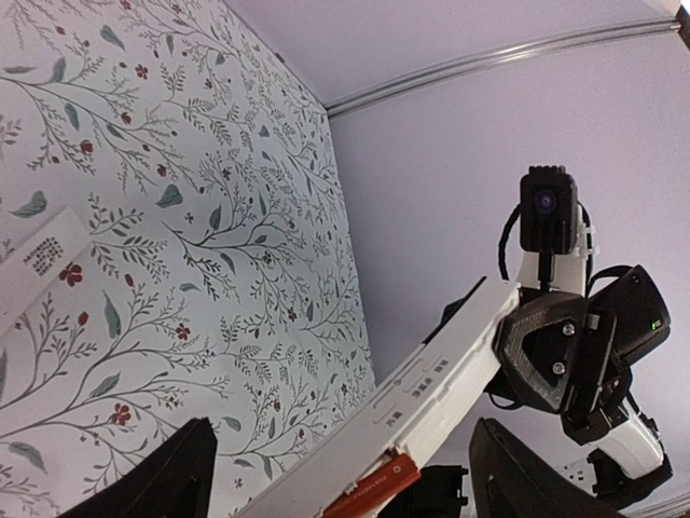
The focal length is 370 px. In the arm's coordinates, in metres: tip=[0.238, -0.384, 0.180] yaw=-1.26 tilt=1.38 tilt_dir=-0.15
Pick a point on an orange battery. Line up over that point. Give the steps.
Orange battery: pixel (377, 488)
Going straight down, the gripper lands at: (54, 420)
Gap right in the image ≈ 0.016 m
Gap up in the image ≈ -0.012 m
Image right, in the arm's axes = (cos(yaw), sin(yaw)) = (cos(-1.26), sin(-1.26)) = (0.306, -0.952)
Image up, in the arm's axes = (-sin(yaw), cos(yaw)) = (0.952, 0.306)
Move = gap right × image right + gap up × image up = 0.016 × (0.306, -0.952) + (-0.012) × (0.952, 0.306) = (-0.007, -0.019) m
Goal = tip + move = (0.238, -0.384) + (-0.007, -0.019) = (0.231, -0.403) m
Length of the move = √((-0.007)² + (-0.019)²) = 0.02025 m
Already lined up (within 0.02 m)? 0.02025 ≥ 0.02, so no
